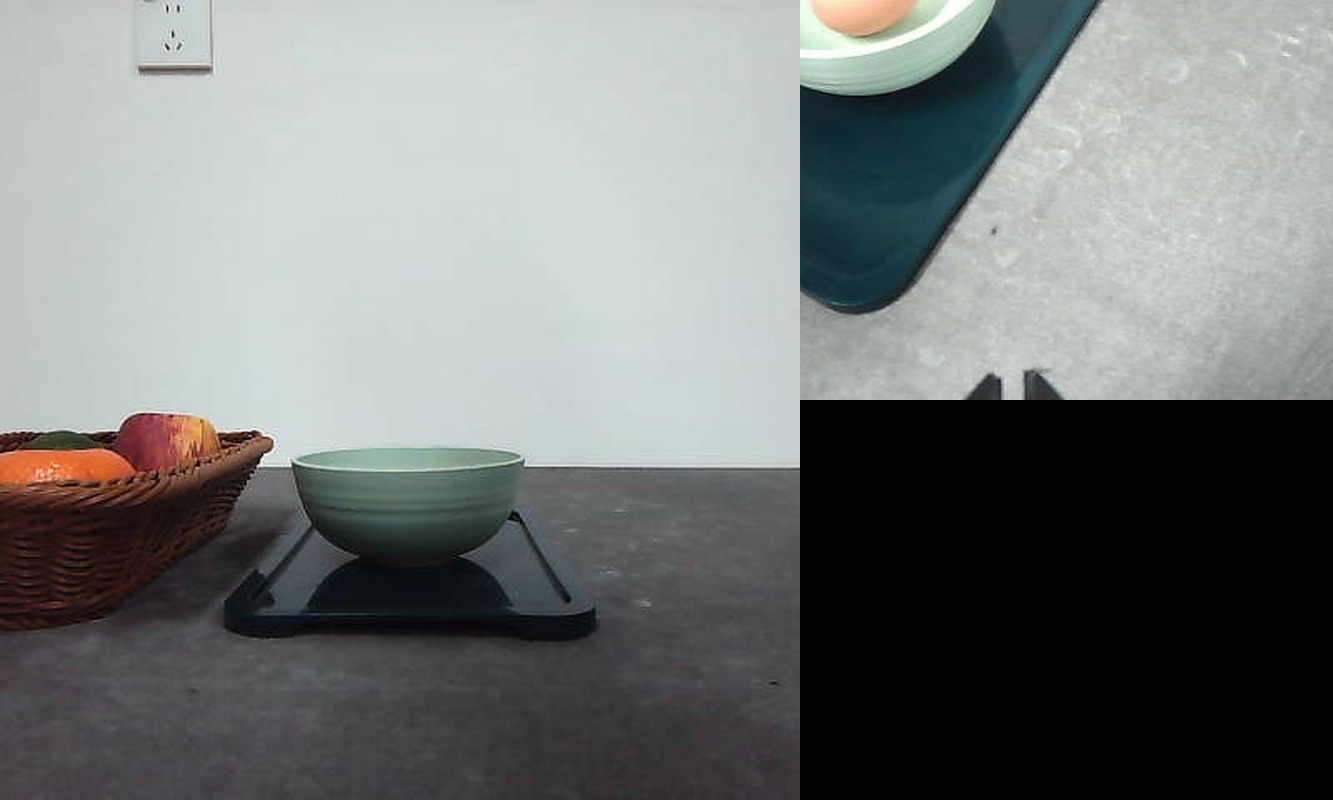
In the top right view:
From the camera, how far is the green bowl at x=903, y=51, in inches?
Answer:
~9.9 in
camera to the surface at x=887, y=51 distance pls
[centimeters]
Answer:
~24.7 cm
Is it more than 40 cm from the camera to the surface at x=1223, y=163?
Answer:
no
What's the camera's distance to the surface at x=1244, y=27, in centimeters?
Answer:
~33.5 cm
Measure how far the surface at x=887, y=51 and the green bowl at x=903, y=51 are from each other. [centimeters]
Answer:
~0.7 cm
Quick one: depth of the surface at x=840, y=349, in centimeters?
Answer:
~25.2 cm
